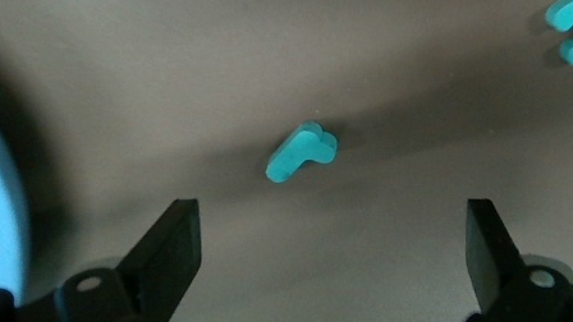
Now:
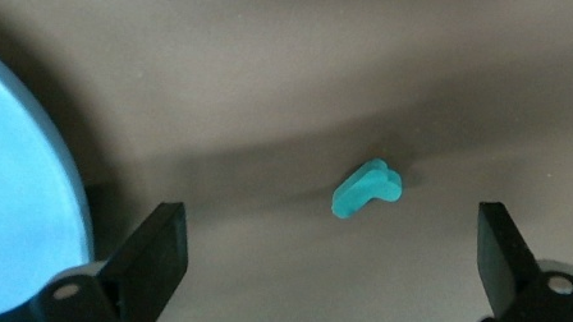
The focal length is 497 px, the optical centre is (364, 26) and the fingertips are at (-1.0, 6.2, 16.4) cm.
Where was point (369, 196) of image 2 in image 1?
[303, 159]
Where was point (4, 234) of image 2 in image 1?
out of view
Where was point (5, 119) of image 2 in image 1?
out of view
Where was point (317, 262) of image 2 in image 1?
[259, 229]
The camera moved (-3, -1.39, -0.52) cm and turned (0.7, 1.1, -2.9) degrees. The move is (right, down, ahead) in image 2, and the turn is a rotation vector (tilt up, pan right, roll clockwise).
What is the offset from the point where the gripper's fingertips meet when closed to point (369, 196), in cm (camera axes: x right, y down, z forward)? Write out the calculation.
Match in image 1: (303, 159)
Lens distortion: small
Without the rotation = (303, 159) rotated by (-0.7, -1.1, 2.9) degrees = (286, 162)
Parallax in x = 286 - 369 = -83 px
Pixels from centre = 286 - 364 = -78 px
Depth = (focal length * move right - pixels from centre * move ahead) / parallax = (497 * (-3) - (-78) * (-0.52)) / (-83) = (-1491 - 40.56) / (-83) = -1531.56 / (-83) = 18.5 cm
Right of the camera = (x - centre x) * depth / focal length = (369 - 364) * 18.5 / 497 = 0.2 cm
Down from the camera = (y - centre y) * depth / focal length = (196 - 26) * 18.5 / 497 = 6.3 cm
Offset = (right, down, depth) - fingertips = (0.2, 6.3, 18.5) - (-1.0, 6.2, 16.4) = (1.2, 0.1, 2.1) cm
Is that point where the fingertips would close? no
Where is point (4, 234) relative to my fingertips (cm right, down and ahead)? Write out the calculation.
Match in image 1: out of view, so can't triangulate
Depth ~ 18.1 cm
Right of the camera ~ -13.3 cm
Down from the camera ~ 7.7 cm
Offset = (right, down, depth) - fingertips = (-13.3, 7.7, 18.1) - (-1.0, 6.2, 16.4) = (-12.3, 1.5, 1.7) cm
Is that point where the fingertips would close? no
